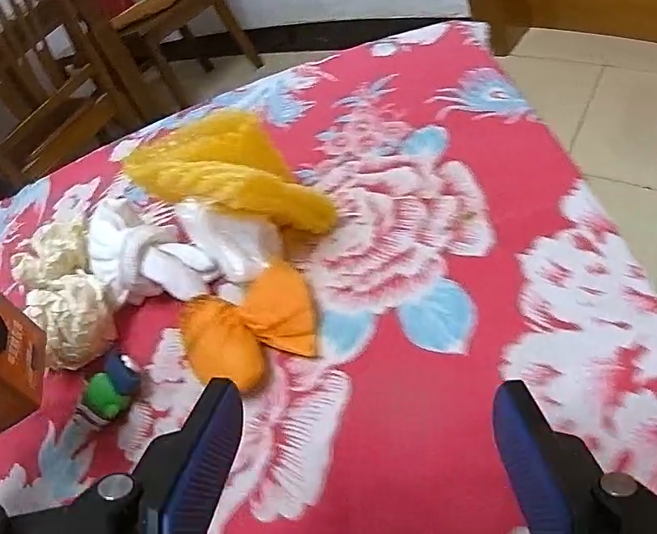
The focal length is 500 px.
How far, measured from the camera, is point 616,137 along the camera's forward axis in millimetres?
996

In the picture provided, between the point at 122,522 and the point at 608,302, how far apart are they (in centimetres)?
19.2

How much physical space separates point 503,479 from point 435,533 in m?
0.031

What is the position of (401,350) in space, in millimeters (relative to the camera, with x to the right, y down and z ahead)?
(31, 36, 207)

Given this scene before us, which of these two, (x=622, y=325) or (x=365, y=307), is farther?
(x=365, y=307)

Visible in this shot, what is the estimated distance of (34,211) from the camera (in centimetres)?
45.5

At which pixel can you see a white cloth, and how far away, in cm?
(150, 251), 26.0 cm

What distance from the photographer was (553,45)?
132.1 centimetres

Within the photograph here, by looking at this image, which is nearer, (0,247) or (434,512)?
(434,512)

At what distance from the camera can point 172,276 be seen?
25.6cm

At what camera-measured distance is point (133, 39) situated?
4.927 feet

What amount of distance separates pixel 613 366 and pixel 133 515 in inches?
6.73

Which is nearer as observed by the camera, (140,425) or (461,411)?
(461,411)

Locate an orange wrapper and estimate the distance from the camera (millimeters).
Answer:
(255, 332), 224 millimeters

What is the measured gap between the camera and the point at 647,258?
781 millimetres

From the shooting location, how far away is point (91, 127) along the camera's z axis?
1.158m

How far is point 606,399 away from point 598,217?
0.313 feet

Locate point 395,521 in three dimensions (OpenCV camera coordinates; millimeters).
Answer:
(22, 92, 161)

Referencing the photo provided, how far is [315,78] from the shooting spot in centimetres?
41.0
